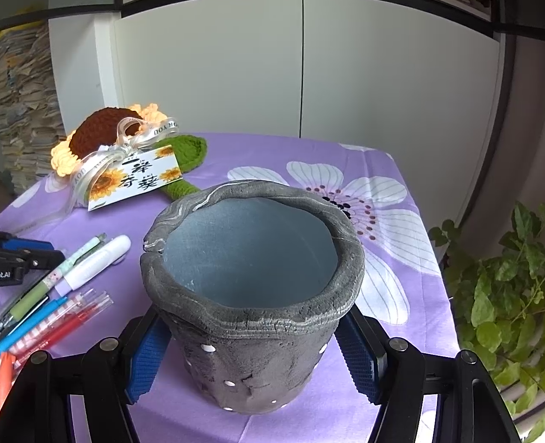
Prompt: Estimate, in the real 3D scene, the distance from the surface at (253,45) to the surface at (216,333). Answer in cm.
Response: 62.7

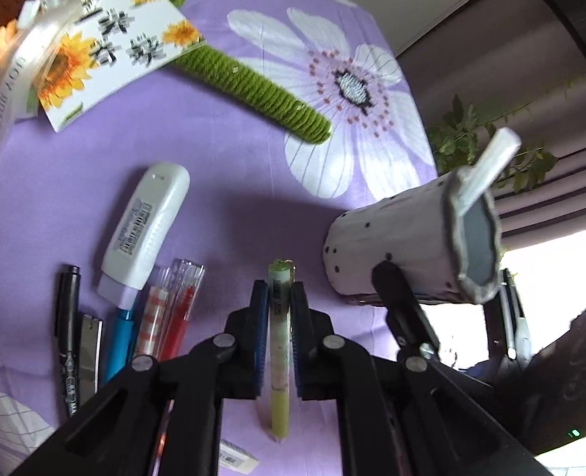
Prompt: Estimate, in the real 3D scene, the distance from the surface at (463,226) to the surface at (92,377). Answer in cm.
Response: 18.9

